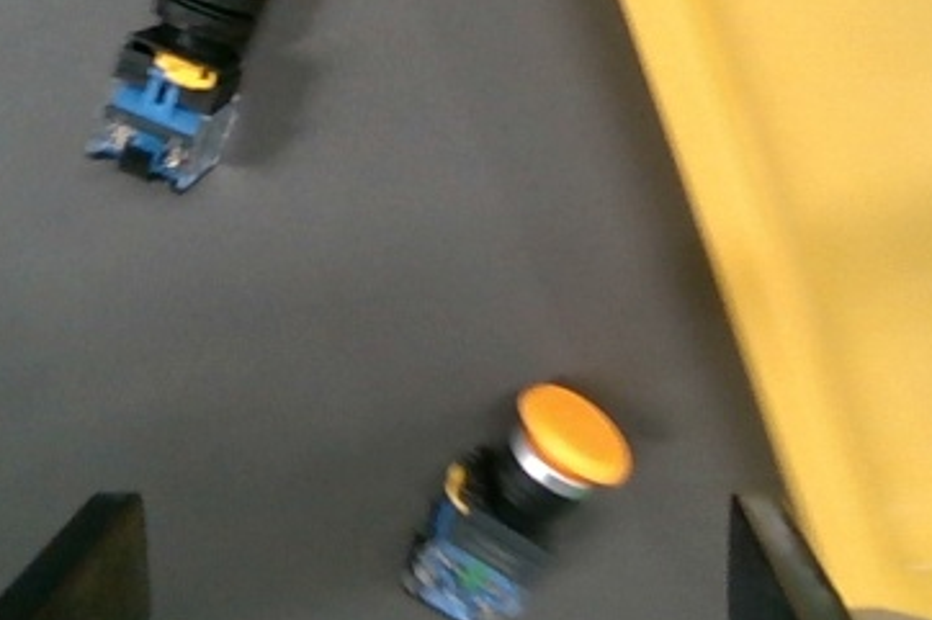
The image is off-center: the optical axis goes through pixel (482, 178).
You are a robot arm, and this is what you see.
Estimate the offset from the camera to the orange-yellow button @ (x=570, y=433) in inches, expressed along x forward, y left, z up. (12.1, -1.1, -3.1)
